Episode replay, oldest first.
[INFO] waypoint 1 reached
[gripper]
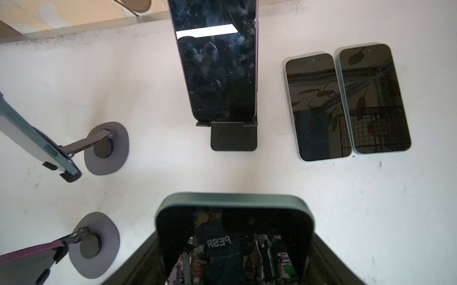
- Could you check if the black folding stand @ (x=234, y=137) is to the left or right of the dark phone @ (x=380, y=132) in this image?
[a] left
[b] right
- a
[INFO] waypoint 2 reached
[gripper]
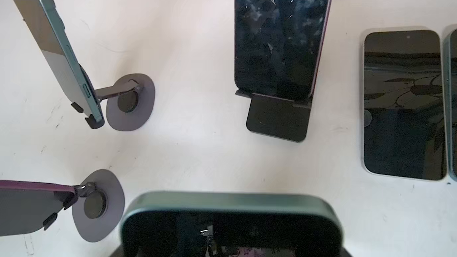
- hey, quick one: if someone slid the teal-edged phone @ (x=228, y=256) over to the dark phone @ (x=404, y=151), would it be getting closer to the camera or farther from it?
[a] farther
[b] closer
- a
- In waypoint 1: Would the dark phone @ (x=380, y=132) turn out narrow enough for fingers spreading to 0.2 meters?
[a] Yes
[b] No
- a
